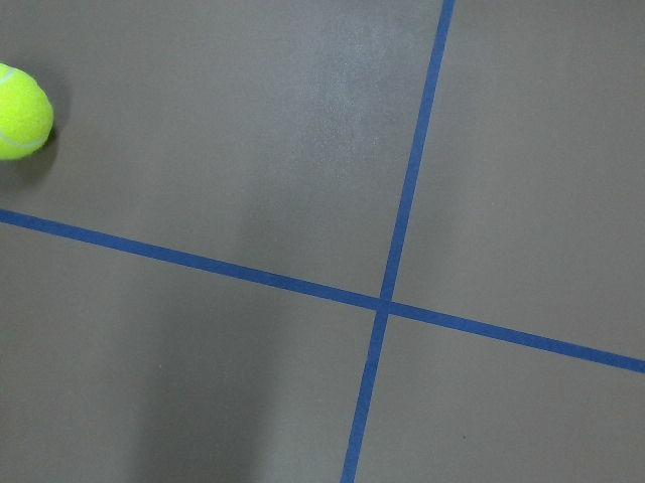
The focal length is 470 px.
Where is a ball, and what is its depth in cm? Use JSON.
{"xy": [25, 108], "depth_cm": 32.3}
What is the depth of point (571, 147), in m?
0.40
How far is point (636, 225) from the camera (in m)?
0.40
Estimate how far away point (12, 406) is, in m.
0.34
